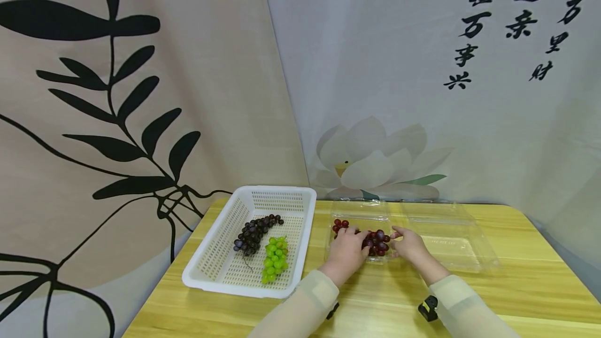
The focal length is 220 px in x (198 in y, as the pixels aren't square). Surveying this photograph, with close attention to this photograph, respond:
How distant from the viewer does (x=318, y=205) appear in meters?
0.756

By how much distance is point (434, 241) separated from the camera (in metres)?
0.616

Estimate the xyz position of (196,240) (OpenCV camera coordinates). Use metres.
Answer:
(-0.339, 0.247, 0.707)

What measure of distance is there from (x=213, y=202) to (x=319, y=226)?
412 millimetres

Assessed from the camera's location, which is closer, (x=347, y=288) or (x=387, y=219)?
(x=347, y=288)

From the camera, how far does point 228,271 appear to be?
0.588m

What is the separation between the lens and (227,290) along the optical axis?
1.471ft

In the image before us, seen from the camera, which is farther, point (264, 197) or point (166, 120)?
point (264, 197)

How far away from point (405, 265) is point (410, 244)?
0.131 m

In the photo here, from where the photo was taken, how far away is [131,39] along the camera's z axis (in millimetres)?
459

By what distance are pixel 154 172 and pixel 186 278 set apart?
0.291 meters

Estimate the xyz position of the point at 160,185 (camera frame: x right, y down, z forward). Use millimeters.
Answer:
(-391, 49, 609)

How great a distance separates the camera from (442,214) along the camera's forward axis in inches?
26.30

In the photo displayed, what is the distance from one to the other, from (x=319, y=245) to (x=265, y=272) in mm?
160

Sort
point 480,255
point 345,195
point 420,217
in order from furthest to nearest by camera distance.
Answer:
point 345,195 → point 420,217 → point 480,255

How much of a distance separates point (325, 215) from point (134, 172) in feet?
1.645

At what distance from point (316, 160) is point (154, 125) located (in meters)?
0.439

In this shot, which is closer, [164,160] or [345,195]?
[164,160]

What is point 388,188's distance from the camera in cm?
72.6

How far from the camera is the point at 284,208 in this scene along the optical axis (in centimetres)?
73.0

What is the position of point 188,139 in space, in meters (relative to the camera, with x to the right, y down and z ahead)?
(-0.332, -0.094, 0.643)

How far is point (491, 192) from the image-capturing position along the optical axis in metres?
0.667

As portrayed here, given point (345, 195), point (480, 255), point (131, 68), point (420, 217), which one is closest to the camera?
point (131, 68)
